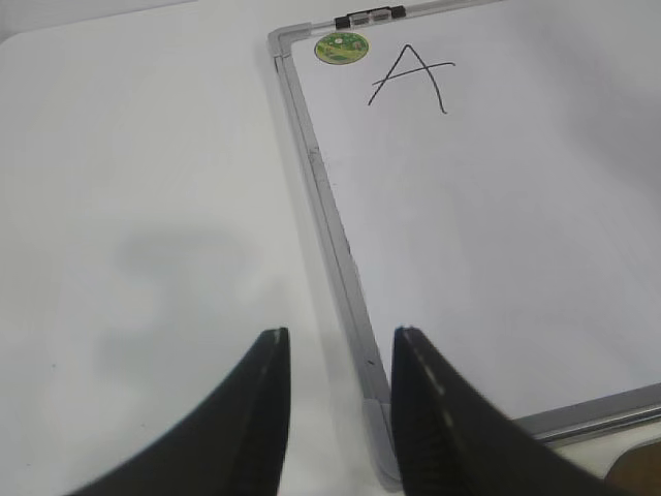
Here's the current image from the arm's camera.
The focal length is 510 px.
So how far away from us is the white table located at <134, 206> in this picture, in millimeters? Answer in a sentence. Relative to the camera, the white table located at <134, 206> sits at a depth of 471 mm.
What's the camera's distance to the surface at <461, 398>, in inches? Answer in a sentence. The distance from the camera to the surface at <461, 398> is 3.4 in.
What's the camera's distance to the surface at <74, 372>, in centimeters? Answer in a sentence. The distance from the camera to the surface at <74, 372> is 37.6 cm.
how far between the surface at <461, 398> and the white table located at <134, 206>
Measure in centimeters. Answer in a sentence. The direct distance between the surface at <461, 398> and the white table located at <134, 206> works out to 43.8 cm.
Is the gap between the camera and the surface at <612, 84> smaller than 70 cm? yep
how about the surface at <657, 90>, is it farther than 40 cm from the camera yep
